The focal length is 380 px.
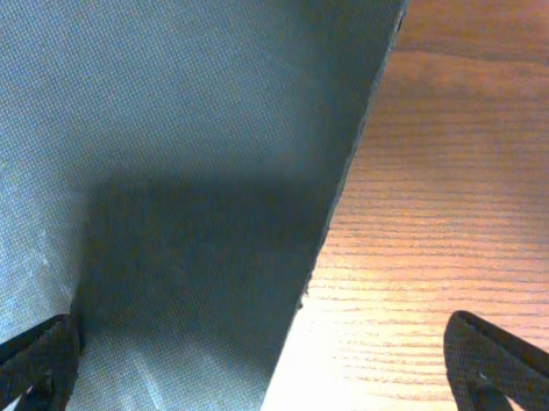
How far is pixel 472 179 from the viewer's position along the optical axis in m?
0.183

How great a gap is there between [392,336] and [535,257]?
0.256 ft

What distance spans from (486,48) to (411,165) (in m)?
0.065

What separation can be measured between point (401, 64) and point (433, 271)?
0.324 feet

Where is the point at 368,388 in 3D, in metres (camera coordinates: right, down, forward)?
(0.045, 0.088, 0.184)

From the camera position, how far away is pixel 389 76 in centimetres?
17.9

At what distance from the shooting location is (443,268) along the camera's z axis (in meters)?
0.184

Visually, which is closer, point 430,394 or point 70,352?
point 70,352

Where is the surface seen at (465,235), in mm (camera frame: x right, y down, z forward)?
(91, 14, 183)

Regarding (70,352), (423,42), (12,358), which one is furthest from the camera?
(423,42)

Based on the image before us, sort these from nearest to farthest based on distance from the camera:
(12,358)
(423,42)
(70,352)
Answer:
(12,358) → (70,352) → (423,42)

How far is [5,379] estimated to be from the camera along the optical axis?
6.7 cm

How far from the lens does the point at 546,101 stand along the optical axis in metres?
0.183

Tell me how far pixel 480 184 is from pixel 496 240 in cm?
2.8

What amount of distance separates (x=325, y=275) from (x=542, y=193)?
11.1 centimetres

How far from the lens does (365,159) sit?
0.590 feet

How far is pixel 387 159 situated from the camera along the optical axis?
18.0cm

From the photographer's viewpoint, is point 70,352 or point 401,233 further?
point 401,233

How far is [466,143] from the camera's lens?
0.597ft

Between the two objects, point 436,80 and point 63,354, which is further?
point 436,80

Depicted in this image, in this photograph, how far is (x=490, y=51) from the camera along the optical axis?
181 mm

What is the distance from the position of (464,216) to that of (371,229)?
45 millimetres

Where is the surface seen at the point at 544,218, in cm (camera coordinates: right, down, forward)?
(12.8, 0.6, 18.5)
